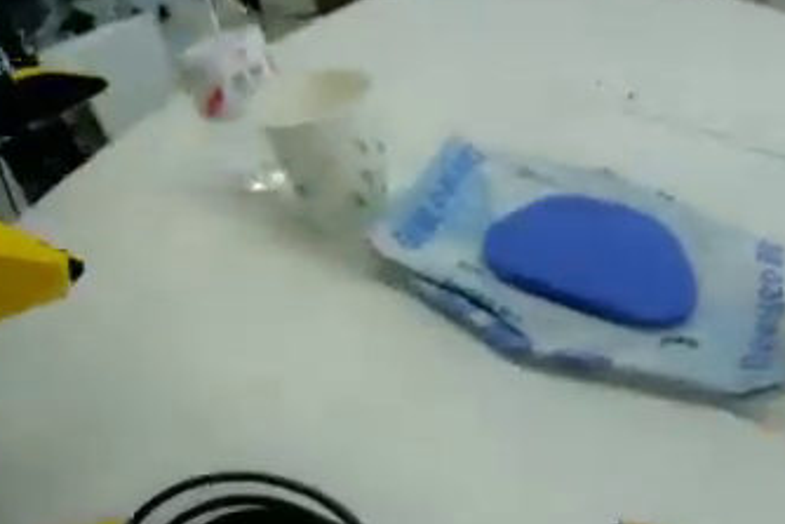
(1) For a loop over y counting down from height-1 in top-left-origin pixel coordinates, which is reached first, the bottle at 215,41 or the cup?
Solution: the cup
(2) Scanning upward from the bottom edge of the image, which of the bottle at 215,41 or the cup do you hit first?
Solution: the cup
